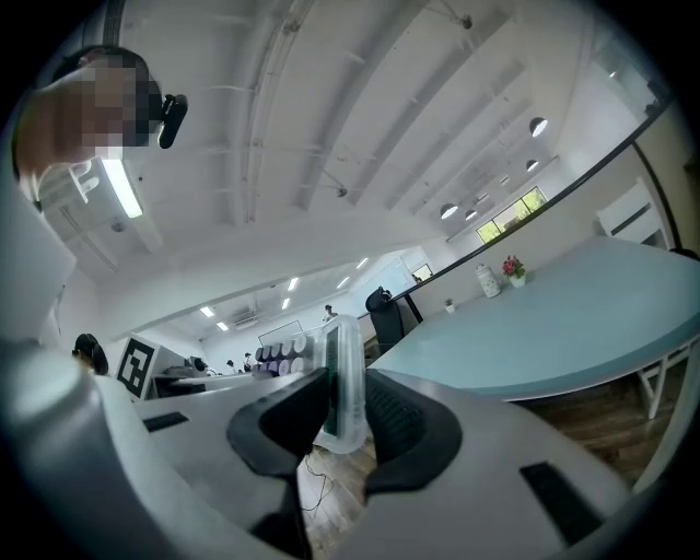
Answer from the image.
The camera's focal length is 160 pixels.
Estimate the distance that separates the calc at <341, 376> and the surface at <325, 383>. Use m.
0.01 meters
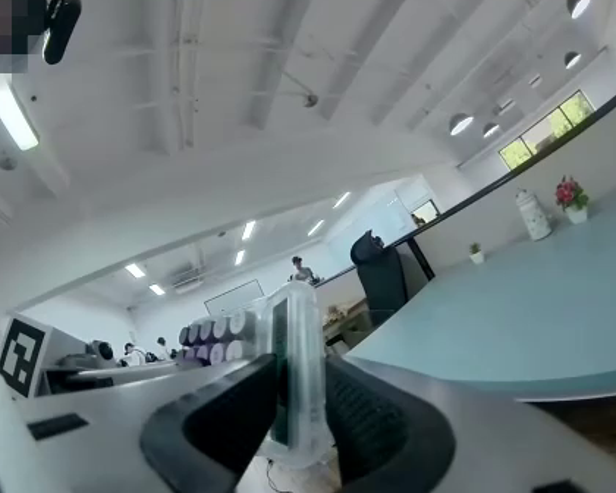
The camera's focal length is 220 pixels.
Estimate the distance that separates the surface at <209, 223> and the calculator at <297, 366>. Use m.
2.57 meters
